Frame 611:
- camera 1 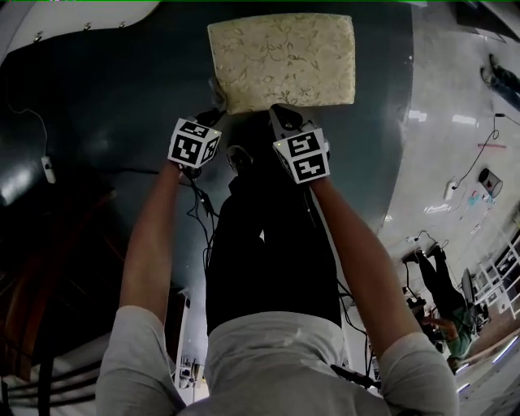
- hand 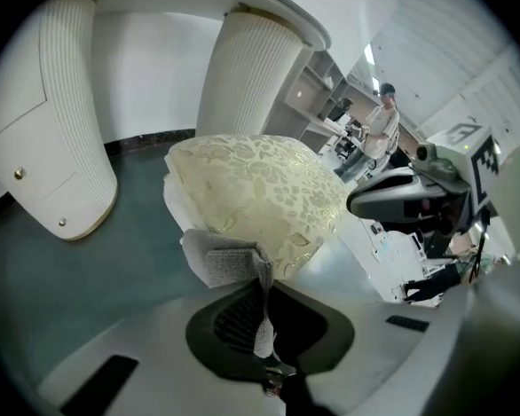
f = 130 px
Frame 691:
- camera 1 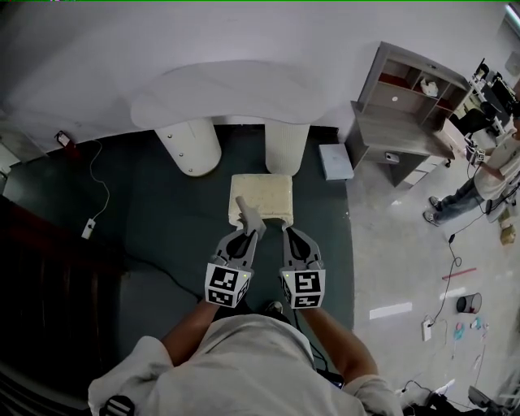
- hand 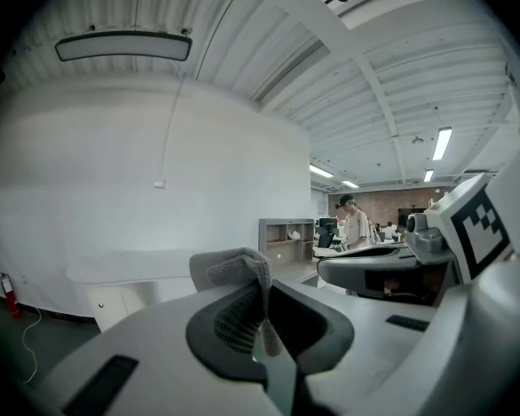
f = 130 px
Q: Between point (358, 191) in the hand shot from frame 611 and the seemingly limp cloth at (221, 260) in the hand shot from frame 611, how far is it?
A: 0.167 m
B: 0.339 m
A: A
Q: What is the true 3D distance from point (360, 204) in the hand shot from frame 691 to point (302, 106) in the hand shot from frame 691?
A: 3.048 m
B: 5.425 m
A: B
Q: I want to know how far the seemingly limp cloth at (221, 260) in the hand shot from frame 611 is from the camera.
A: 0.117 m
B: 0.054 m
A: A
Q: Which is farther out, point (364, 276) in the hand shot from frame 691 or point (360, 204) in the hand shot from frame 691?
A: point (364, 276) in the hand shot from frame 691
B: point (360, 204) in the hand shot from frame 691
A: B
